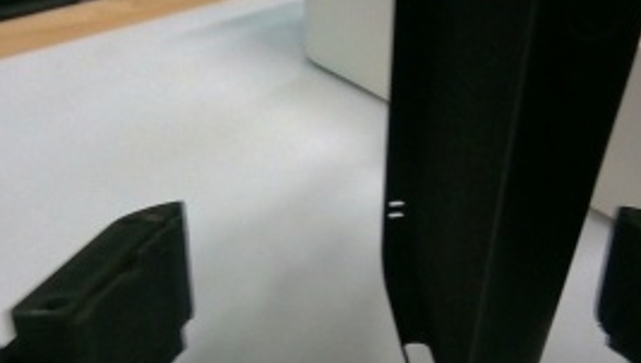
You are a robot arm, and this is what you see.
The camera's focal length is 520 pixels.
Measured from the camera, the closer of point (x=32, y=6) and point (x=349, y=320) is point (x=349, y=320).
The distance between the lens and point (x=80, y=231) is 24.4 centimetres.
Of point (x=61, y=39) and point (x=104, y=92), the more remote from the camera is point (x=61, y=39).
In this image, the depth of point (x=289, y=159) is roughly 29.9 centimetres.
The estimated depth of point (x=70, y=118) from the camera is 31.2 centimetres.
Point (x=349, y=320) and point (x=104, y=92) are 21.9 centimetres apart.
